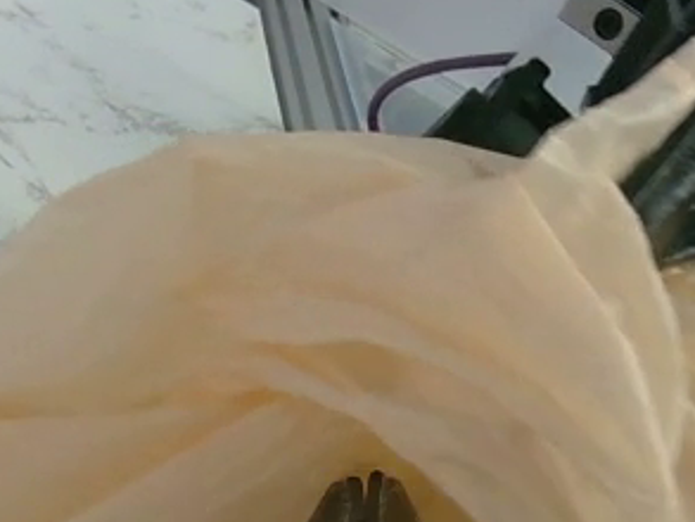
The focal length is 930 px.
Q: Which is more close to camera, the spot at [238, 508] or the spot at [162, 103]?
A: The spot at [238, 508].
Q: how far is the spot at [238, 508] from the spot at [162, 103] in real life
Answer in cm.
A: 44.1 centimeters.
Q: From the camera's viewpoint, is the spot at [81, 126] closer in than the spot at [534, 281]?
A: Nope.
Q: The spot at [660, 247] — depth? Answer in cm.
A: 11.9 centimeters.
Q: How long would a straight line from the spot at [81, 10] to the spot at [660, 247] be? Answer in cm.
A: 49.4 centimeters.
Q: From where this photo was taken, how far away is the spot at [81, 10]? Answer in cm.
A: 55.3 centimeters.
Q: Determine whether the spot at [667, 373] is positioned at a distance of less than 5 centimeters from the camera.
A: Nope.
